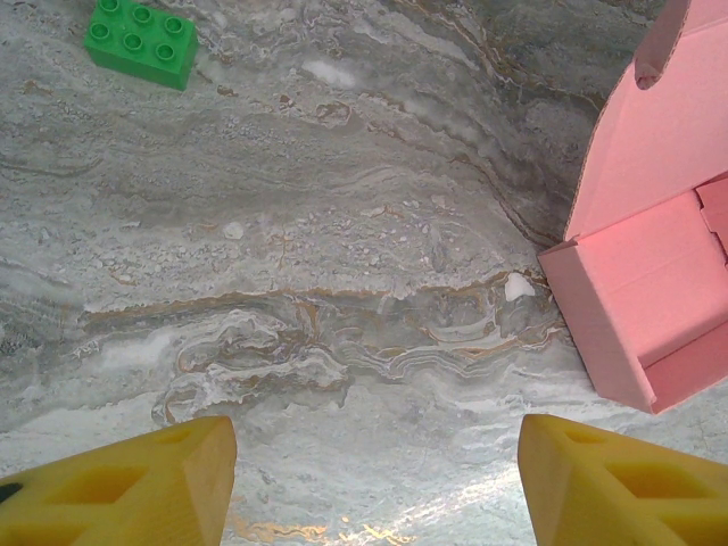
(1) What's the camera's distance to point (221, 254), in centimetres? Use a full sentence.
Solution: The depth of point (221, 254) is 24.9 centimetres.
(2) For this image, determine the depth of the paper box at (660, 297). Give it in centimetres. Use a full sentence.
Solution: The paper box at (660, 297) sits 31.3 centimetres from the camera.
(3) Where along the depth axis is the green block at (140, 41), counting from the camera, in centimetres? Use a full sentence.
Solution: The green block at (140, 41) sits 23.0 centimetres from the camera.
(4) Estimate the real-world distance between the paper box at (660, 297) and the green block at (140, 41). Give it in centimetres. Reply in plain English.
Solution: Straight-line distance, the paper box at (660, 297) to the green block at (140, 41): 36.3 centimetres.
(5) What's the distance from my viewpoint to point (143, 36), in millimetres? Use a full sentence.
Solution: Measured from the camera, point (143, 36) is 233 millimetres away.
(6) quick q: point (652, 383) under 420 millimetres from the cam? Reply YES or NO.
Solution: YES
